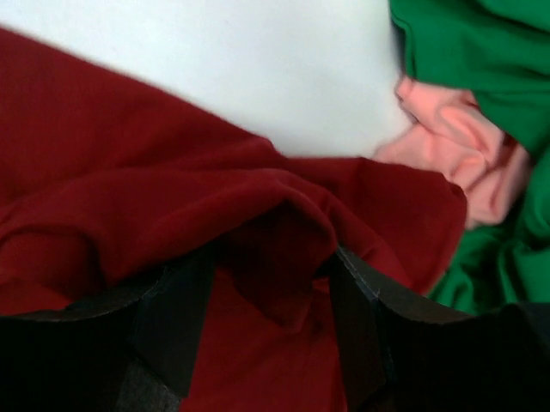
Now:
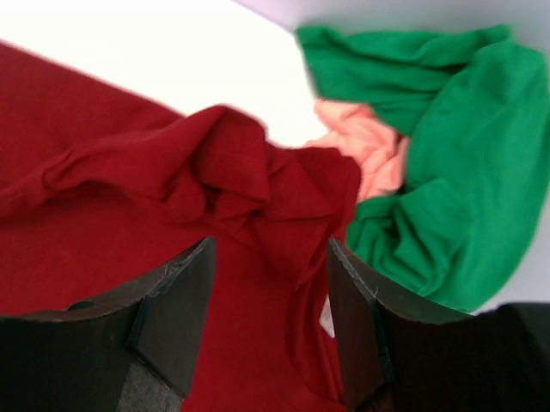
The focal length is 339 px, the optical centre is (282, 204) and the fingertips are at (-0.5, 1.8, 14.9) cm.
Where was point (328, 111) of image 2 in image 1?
[419, 100]
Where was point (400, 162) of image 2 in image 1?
[508, 184]
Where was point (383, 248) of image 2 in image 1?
[471, 301]
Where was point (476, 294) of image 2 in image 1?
out of view
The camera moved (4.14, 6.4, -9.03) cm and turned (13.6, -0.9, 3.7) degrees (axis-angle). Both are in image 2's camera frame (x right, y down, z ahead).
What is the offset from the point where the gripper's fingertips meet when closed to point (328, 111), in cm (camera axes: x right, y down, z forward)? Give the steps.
Match in image 1: (419, 100)
Lens distortion: small
Corrected for the turn = (419, 100) rotated by (-13.6, 0.9, -3.7) degrees = (415, 175)
Parallax in x = 415 - 328 = 87 px
Pixels from centre = 415 - 282 = 133 px
Depth = (focal length * move right - pixels from centre * move ahead) / parallax = (339 * 4.14 - 133 * (-9.03)) / 87 = (1403.46 - (-1200.99)) / 87 = 2604.45 / 87 = 29.9 cm
Right of the camera = (x - centre x) * depth / focal length = (328 - 282) * 29.9 / 339 = 4.1 cm
Down from the camera = (y - centre y) * depth / focal length = (111 - 204) * 29.9 / 339 = -8.2 cm
Offset = (right, down, depth) - fingertips = (4.1, -8.2, 29.9) - (-0.5, 1.8, 14.9) = (4.6, -10.0, 15.0) cm
Would closing now pinch that exact spot? no
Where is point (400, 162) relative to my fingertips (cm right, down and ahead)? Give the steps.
Match in image 1: (508, 184)
Lens distortion: small
Corrected for the turn = (508, 184) rotated by (-13.6, 0.9, -3.7) degrees = (519, 250)
Parallax in x = 519 - 400 = 119 px
Pixels from centre = 519 - 282 = 237 px
Depth = (focal length * move right - pixels from centre * move ahead) / parallax = (339 * 4.14 - 237 * (-9.03)) / 119 = (1403.46 - (-2140.11)) / 119 = 3543.57 / 119 = 29.8 cm
Right of the camera = (x - centre x) * depth / focal length = (400 - 282) * 29.8 / 339 = 10.4 cm
Down from the camera = (y - centre y) * depth / focal length = (162 - 204) * 29.8 / 339 = -3.7 cm
Offset = (right, down, depth) - fingertips = (10.4, -3.7, 29.8) - (-0.5, 1.8, 14.9) = (10.9, -5.5, 14.9) cm
Would closing now pinch that exact spot? no
